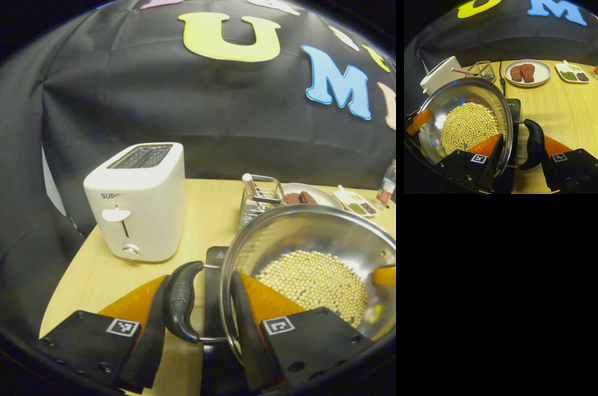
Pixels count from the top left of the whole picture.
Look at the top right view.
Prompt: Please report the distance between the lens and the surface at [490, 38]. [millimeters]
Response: Roughly 382 millimeters from the viewpoint.

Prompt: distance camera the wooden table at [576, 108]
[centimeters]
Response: It's 20.0 centimeters away.

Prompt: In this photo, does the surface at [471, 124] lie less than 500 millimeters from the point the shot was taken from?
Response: yes

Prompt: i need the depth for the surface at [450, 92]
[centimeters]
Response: Close to 21.0 centimeters.

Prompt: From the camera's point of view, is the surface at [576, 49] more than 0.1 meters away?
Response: yes

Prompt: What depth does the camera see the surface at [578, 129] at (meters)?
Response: 0.155 meters or so.

